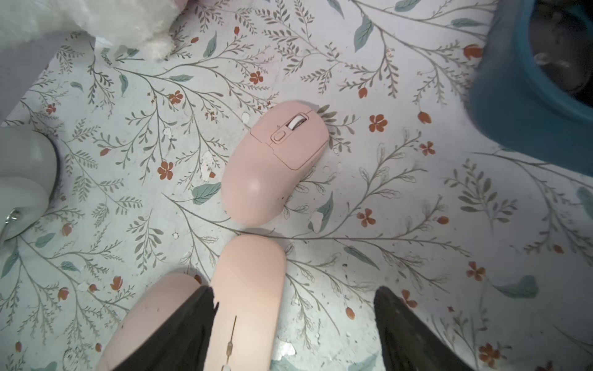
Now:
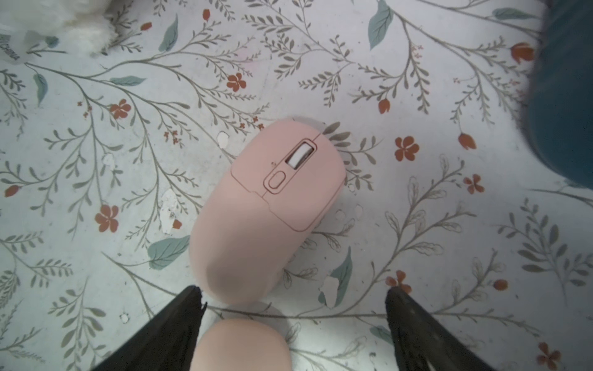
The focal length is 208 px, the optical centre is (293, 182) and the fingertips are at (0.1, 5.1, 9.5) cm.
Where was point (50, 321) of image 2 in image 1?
[127, 236]
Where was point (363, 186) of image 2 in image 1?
[344, 150]
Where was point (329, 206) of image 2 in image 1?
[316, 156]
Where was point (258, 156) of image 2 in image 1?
[267, 122]
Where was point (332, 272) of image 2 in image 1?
[319, 208]
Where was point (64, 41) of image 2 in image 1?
[142, 51]
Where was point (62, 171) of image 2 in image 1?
[136, 139]
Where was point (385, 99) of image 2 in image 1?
[364, 87]
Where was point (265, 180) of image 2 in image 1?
[272, 135]
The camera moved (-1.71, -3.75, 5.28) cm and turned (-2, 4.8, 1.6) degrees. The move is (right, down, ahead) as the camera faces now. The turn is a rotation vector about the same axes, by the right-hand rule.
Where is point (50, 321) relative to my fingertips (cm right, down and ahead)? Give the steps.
Match in image 1: (127, 236)
Lens distortion: small
Without the rotation = (127, 236) rotated by (2, -4.8, -1.6) degrees = (100, 237)
Disparity in y = 237 - 321 = -84 px
Pixels from centre = 237 - 182 = 55 px
Depth = (focal length * move down - pixels from centre * move ahead) / disparity = (208 * (-3.75) - 55 * 5.28) / (-84) = (-780 - 290.4) / (-84) = -1070.4 / (-84) = 12.7 cm
Right of the camera ≈ -14.9 cm
Down from the camera ≈ 8.0 cm
Offset = (right, down, depth) - fingertips = (-14.9, 8.0, 12.7) - (0.1, 5.1, 9.5) = (-15.0, 2.9, 3.2) cm
Would the fingertips close on that exact spot? no
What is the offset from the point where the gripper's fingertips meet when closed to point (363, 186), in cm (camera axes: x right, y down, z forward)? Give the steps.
Match in image 1: (344, 150)
Lens distortion: small
Without the rotation = (344, 150) rotated by (2, -4.8, -1.6) degrees = (325, 142)
Disparity in y = 142 - 186 = -44 px
Pixels from centre = 142 - 182 = -40 px
Depth = (focal length * move down - pixels from centre * move ahead) / disparity = (208 * (-3.75) - (-40) * 5.28) / (-44) = (-780 - (-211.2)) / (-44) = -568.8 / (-44) = 12.9 cm
Right of the camera = (x - centre x) * depth / focal length = (363 - 293) * 12.9 / 208 = 4.3 cm
Down from the camera = (y - centre y) * depth / focal length = (186 - 182) * 12.9 / 208 = 0.2 cm
Offset = (right, down, depth) - fingertips = (4.3, 0.2, 12.9) - (0.1, 5.1, 9.5) = (4.2, -4.9, 3.4) cm
Would the fingertips close on that exact spot? no
